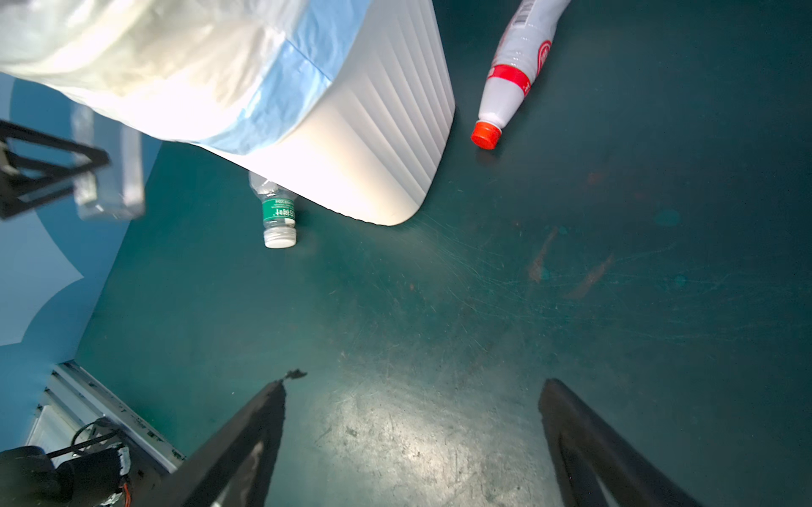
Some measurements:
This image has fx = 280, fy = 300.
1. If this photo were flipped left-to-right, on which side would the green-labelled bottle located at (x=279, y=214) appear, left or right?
right
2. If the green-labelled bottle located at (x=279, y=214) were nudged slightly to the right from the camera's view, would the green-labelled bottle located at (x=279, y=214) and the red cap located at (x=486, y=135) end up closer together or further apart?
closer together
